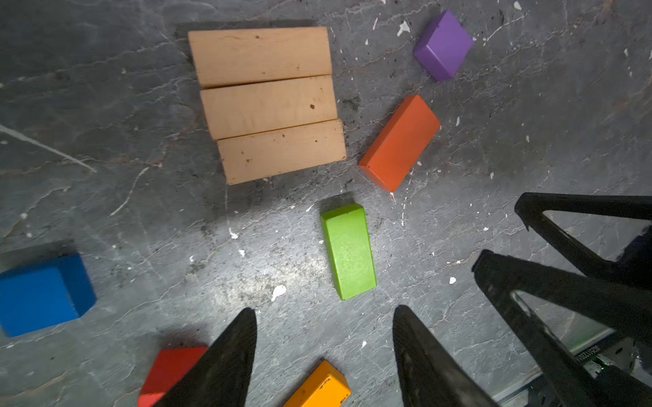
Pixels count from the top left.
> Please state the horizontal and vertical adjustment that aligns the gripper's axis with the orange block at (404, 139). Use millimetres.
To line the gripper up with the orange block at (404, 139) in its own frame, it should move 57 millimetres to the right and 47 millimetres up.
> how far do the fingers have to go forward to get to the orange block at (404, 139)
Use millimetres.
97 millimetres or so.
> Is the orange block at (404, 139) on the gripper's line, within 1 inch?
No
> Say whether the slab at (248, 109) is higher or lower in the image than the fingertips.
In the image, the slab at (248, 109) appears higher than the fingertips.
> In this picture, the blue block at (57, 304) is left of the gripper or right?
left
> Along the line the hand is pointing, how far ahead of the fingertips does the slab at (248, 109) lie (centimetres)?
7.4 centimetres in the pointing direction.
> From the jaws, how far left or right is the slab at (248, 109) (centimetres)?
Roughly 4.2 centimetres to the left for the slab at (248, 109).
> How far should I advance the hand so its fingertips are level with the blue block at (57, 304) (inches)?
Close to 0.8 inches.
